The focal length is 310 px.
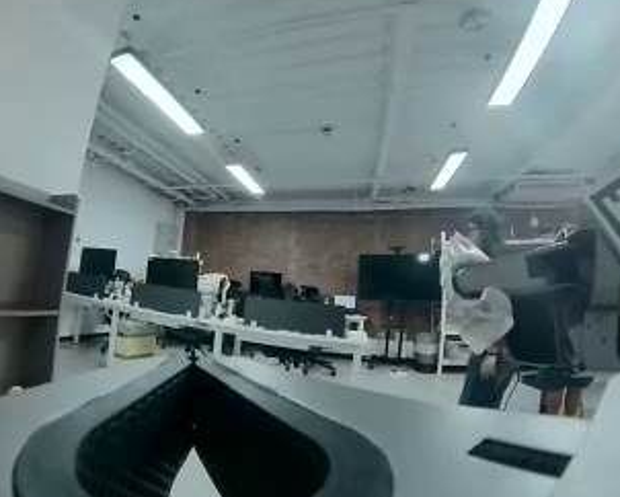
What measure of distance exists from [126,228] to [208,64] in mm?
3259

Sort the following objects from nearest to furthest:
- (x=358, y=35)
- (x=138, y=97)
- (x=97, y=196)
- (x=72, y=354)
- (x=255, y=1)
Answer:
(x=255, y=1) → (x=358, y=35) → (x=138, y=97) → (x=72, y=354) → (x=97, y=196)

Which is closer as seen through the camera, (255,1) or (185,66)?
(255,1)

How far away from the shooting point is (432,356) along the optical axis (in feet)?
15.420

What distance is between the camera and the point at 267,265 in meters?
5.645

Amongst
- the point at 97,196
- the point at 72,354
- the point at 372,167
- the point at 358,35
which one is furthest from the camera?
the point at 372,167

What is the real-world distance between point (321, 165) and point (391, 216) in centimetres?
169.8

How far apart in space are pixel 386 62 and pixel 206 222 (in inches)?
176.62

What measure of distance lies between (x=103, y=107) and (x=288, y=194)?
3670 mm

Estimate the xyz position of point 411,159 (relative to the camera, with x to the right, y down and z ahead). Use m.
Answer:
(1.475, -1.210, 4.451)

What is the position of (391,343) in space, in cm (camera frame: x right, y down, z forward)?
(133.9, 152.9, 524.4)

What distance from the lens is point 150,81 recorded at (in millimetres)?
1729

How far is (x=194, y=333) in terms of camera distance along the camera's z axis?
11.398ft

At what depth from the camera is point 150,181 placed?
4406mm

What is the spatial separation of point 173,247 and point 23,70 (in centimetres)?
522.5

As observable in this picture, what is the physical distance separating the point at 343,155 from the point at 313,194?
1481 mm

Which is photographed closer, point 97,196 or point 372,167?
point 97,196

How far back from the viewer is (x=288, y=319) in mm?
2555

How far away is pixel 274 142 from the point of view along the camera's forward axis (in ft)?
12.566

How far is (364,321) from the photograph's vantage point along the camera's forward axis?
524.2 cm

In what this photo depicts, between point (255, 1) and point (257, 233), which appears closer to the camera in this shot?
point (255, 1)

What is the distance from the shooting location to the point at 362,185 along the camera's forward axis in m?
5.350

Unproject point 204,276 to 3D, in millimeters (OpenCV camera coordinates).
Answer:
(-1325, 384, 3833)
